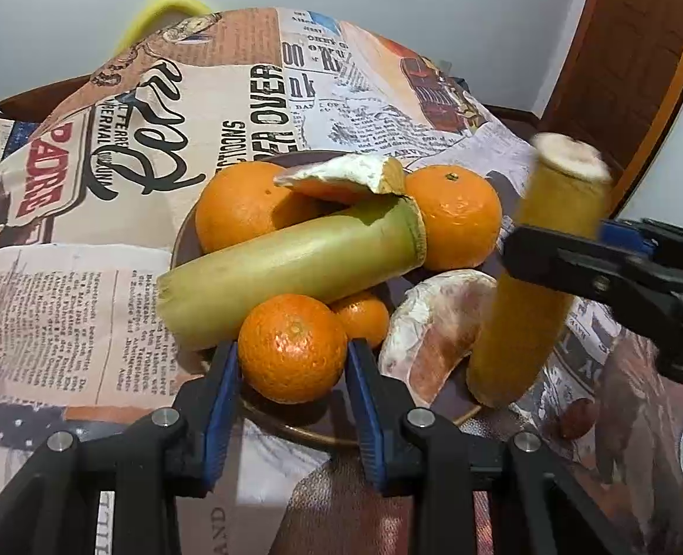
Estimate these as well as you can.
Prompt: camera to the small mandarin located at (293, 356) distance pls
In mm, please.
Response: Approximately 103 mm.

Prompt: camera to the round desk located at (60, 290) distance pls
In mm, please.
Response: Approximately 142 mm.

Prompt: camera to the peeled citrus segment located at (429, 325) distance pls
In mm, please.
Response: Approximately 165 mm.

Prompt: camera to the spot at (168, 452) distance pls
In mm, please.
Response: Approximately 66 mm.

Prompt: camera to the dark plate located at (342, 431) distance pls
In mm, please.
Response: Approximately 135 mm.

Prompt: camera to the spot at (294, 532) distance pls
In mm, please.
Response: Approximately 114 mm.

